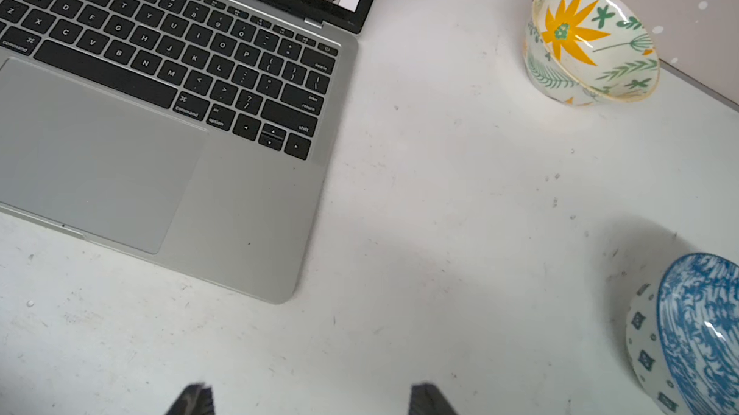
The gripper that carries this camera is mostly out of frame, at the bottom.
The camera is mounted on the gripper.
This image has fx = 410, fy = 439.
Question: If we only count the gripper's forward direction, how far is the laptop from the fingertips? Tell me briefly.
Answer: 218 mm ahead.

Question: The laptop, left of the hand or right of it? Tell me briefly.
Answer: The laptop? left.

